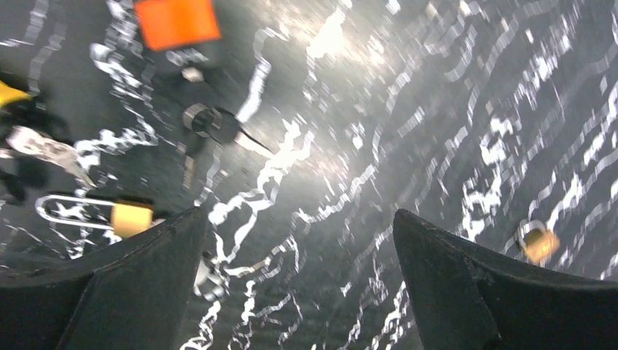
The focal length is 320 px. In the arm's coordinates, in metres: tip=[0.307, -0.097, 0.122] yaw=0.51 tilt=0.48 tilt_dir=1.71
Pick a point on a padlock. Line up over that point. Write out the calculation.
Padlock: at (537, 240)
Going straight down, the gripper lands at: (274, 142)
Offset right in the image ≈ 0.288 m
Offset up in the image ≈ -0.129 m
Image right, in the arm's axes = (cos(yaw), sin(yaw)) = (cos(0.51), sin(0.51)) = (0.873, 0.488)
Image up, in the arm's axes = (-sin(yaw), cos(yaw)) = (-0.488, 0.873)
Move = offset right * image right + offset up * image up = 0.288 * (0.873, 0.488) + (-0.129) * (-0.488, 0.873) = (0.314, 0.028) m
Target = tip + move = (0.307, -0.097) + (0.314, 0.028) = (0.621, -0.069) m
Distance to move = sqrt(0.314^2 + 0.028^2) = 0.315 m
Lined up to begin with (within 0.02 m)? 0.315 >= 0.02, so no
